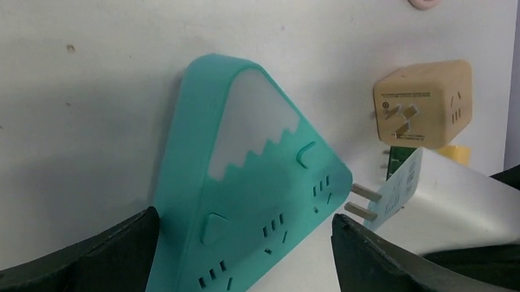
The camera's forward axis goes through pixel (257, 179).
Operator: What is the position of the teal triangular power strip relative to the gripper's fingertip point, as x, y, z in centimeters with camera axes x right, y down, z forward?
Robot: (0.4, -1.8, 0.4)
